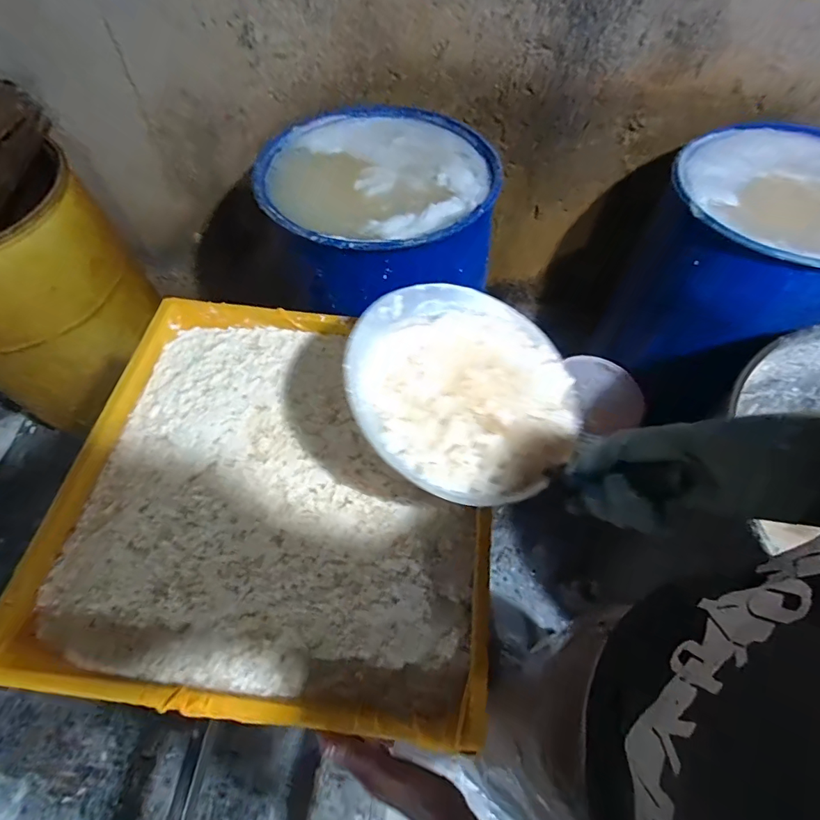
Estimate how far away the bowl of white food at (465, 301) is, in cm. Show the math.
Endpoints: (453, 285), (453, 503)
Actual size ≈ 29.9 cm
Size in the image = 503 − 285 = 218 px
Focal length ≈ 460 px
Depth = focal length × actual size / size in the image = 460 × 29.9 / 218 = 63.1 cm
